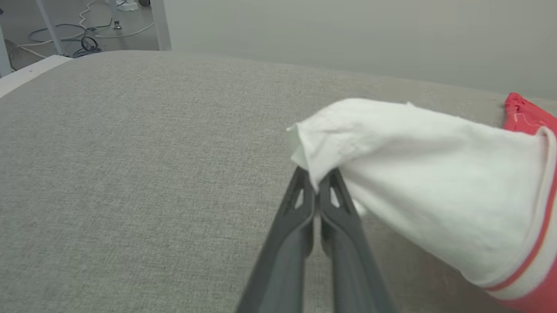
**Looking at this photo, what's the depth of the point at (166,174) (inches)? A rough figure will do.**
9 inches

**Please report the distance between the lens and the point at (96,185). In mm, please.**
213 millimeters

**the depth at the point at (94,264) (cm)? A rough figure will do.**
17 centimeters

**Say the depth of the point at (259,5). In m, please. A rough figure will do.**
0.58 meters

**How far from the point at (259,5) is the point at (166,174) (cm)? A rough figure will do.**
48 centimeters

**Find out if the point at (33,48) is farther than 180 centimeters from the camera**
no

